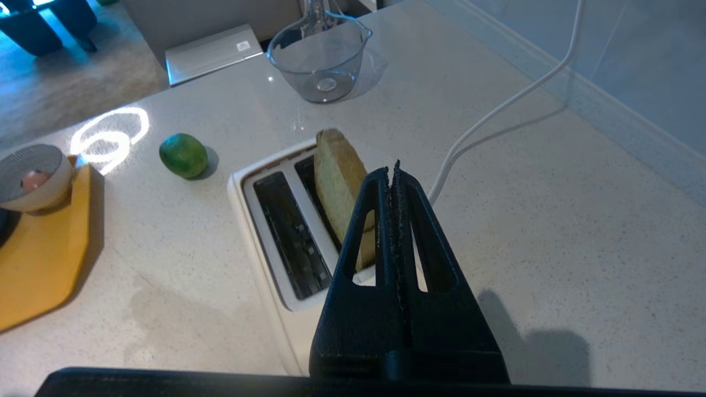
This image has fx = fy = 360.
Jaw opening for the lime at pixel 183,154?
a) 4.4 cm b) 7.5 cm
b
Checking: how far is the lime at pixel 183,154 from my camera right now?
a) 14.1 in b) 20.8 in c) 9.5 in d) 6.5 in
b
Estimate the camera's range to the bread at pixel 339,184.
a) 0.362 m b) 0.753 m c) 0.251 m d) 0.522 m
c
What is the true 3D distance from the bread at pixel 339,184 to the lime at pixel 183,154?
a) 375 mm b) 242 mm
a
